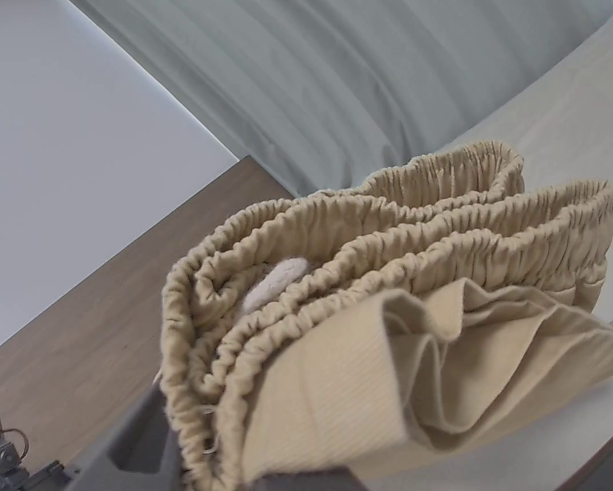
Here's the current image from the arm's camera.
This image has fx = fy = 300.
the surface at (12, 356) distance from viewpoint: 56.6 centimeters
the surface at (167, 114) camera depth: 125.6 centimeters
range to the surface at (26, 57): 83.4 centimeters
Euclidean distance the surface at (316, 91) to the surface at (296, 34): 23.4 centimeters
